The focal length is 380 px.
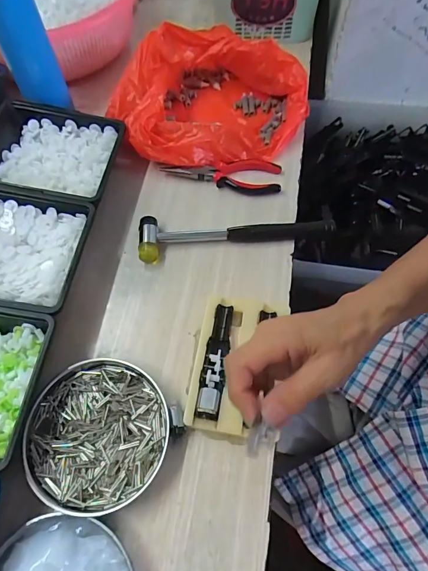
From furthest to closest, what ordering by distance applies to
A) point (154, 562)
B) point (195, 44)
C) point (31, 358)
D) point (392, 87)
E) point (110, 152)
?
point (392, 87)
point (195, 44)
point (110, 152)
point (31, 358)
point (154, 562)

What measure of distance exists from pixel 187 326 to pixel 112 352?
0.087 meters

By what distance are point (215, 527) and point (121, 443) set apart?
0.365 feet

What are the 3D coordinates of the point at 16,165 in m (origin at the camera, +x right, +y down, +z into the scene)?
(-0.255, -0.154, 0.477)

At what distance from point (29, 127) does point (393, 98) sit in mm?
602

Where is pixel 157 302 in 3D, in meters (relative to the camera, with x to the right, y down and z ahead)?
(-0.067, 0.020, 0.436)

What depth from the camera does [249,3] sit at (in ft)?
2.088

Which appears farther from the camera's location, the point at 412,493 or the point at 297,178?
the point at 297,178

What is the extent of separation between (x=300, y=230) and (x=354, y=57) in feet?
1.220

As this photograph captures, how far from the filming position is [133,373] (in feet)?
1.241

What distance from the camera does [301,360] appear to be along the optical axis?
0.277m

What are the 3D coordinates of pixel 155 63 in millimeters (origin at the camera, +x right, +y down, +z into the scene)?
(-86, -325, 555)

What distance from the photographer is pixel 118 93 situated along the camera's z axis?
0.512 m

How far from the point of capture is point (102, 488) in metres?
0.329

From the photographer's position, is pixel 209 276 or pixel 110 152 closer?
pixel 209 276

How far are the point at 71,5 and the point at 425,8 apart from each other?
517 millimetres

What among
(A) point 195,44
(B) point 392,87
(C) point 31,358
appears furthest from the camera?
(B) point 392,87

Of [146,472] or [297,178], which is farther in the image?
[297,178]

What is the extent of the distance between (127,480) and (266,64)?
0.562m

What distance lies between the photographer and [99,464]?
0.340m

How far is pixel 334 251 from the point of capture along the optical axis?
0.686m

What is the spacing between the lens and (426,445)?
36.2 centimetres

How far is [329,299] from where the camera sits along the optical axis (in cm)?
60.5
